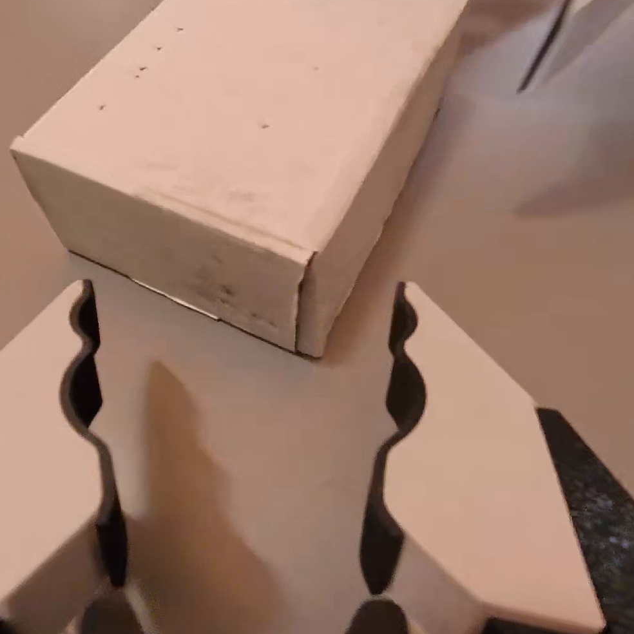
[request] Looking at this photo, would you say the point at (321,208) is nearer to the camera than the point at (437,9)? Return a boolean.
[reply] true
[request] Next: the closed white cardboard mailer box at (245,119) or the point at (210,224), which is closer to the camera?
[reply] the point at (210,224)
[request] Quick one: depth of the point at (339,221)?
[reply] approx. 5.9 inches
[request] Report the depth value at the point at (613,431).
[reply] approx. 7.2 inches
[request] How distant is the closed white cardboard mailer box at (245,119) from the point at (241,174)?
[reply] approx. 1.0 inches
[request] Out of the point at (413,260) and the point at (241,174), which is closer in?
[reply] the point at (241,174)
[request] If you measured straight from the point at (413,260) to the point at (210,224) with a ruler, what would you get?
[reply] approx. 3.8 inches
